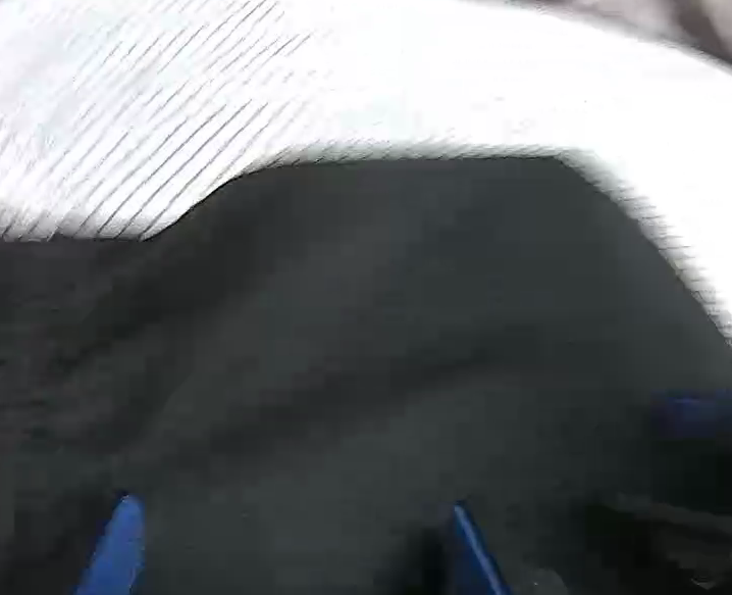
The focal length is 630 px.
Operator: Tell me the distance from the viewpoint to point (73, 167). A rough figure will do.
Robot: 10 in, roughly.
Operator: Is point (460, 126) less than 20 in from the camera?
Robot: Yes
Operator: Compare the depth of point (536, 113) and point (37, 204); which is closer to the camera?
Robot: It's point (37, 204).
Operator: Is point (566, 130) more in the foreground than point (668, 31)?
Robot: Yes
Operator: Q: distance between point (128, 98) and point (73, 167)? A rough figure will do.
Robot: About 3 in, straight-line.
